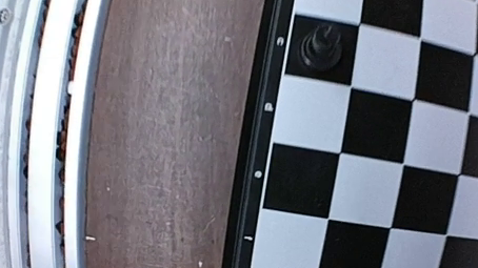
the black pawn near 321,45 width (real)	0.7 inches.
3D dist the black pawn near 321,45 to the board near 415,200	3.4 inches.
